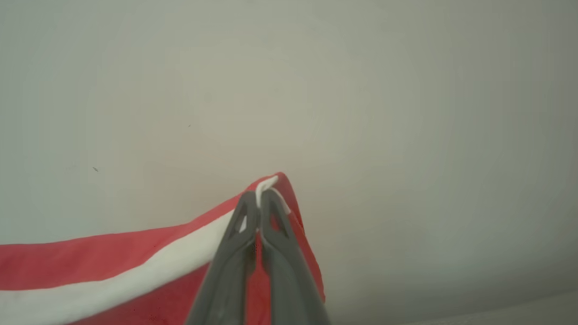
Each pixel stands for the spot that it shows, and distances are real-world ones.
The distance of the spot at pixel (48, 63) from the spot at pixel (231, 163) is about 270 millimeters.
Given the spot at pixel (154, 151) and the spot at pixel (329, 92), the farther one from the lens is the spot at pixel (154, 151).
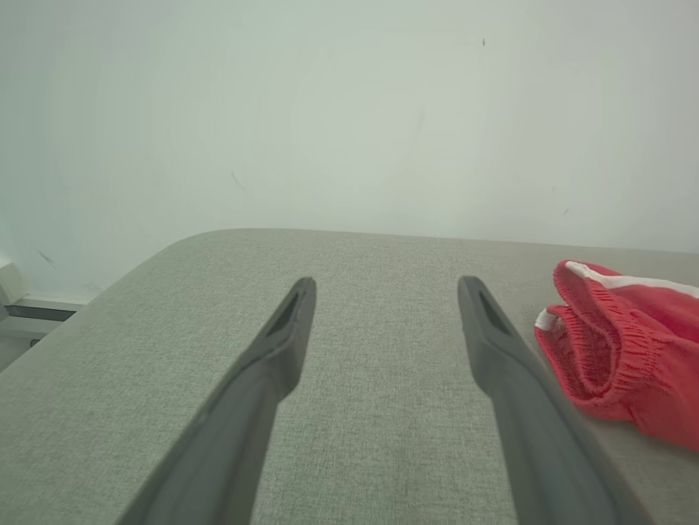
The distance of the spot at pixel (170, 233) from the spot at pixel (271, 337) is about 736 millimeters.
Given the spot at pixel (245, 463) and the spot at pixel (271, 337), the farther one from the lens is the spot at pixel (271, 337).
